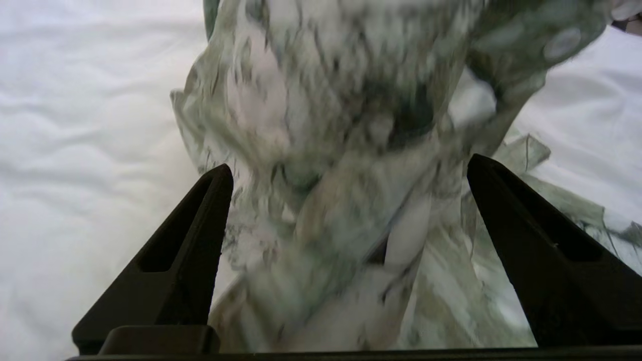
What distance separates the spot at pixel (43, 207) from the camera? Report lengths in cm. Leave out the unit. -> 26.1
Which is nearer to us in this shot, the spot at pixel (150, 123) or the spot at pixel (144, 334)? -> spot at pixel (144, 334)
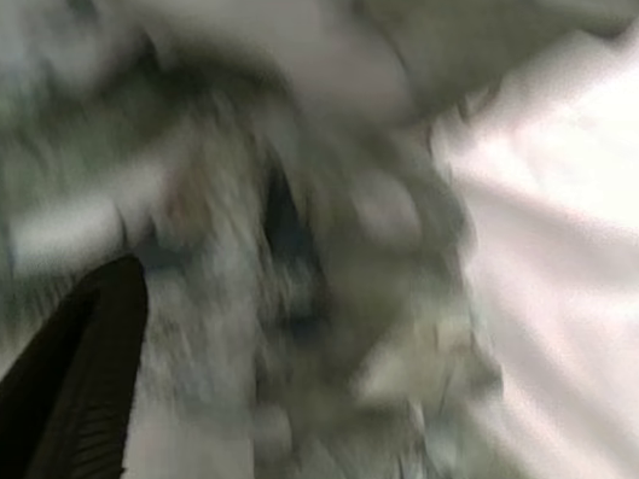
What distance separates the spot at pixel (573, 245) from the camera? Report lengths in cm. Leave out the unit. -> 38.5
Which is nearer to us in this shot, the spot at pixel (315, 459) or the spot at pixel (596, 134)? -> spot at pixel (315, 459)
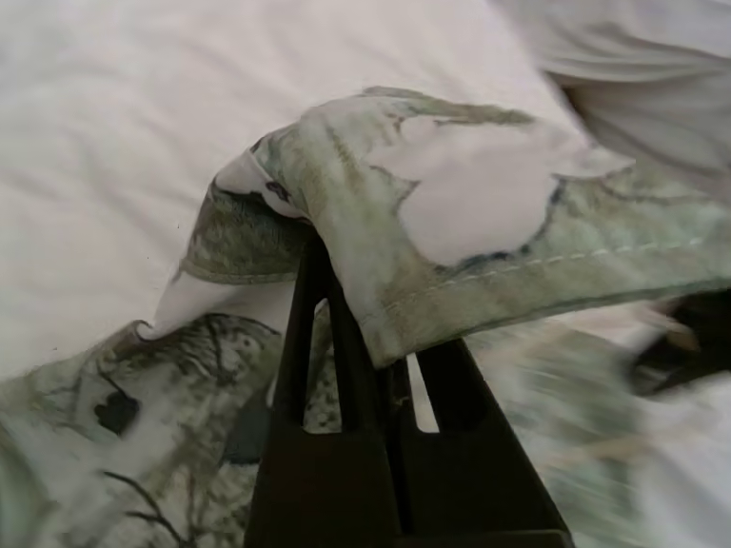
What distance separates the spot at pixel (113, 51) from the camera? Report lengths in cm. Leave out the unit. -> 46.3
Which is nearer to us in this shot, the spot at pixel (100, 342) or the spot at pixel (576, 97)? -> spot at pixel (100, 342)
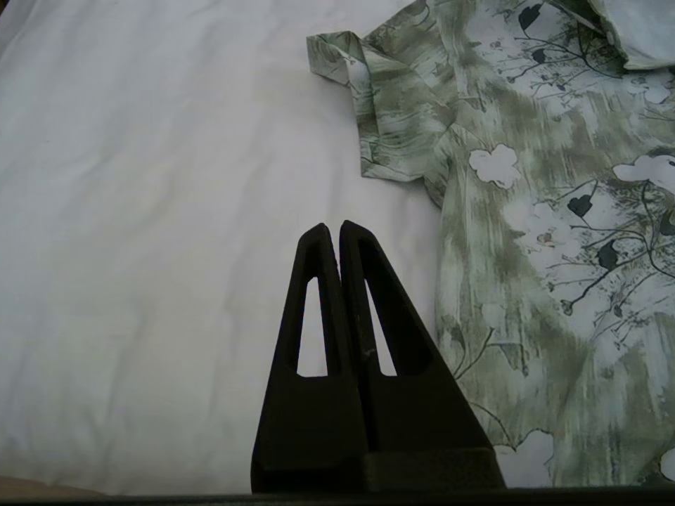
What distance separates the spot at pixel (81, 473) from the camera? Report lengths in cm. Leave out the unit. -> 26.9
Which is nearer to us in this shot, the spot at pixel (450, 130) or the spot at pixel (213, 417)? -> spot at pixel (213, 417)
